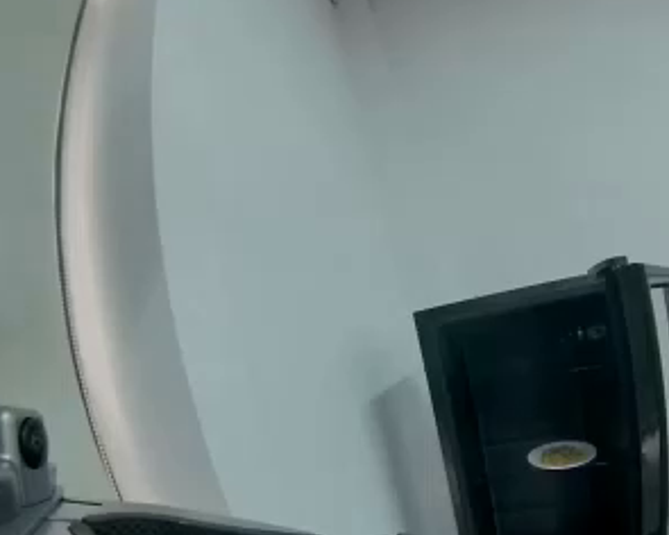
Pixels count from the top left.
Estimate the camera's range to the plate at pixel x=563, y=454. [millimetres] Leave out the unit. 571
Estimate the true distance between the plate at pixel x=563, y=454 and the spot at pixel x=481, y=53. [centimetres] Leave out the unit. 158.8
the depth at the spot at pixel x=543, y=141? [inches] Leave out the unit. 47.9
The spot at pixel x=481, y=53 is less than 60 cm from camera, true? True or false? false
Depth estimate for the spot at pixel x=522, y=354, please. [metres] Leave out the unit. 0.800
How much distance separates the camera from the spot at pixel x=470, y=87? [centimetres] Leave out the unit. 137.3
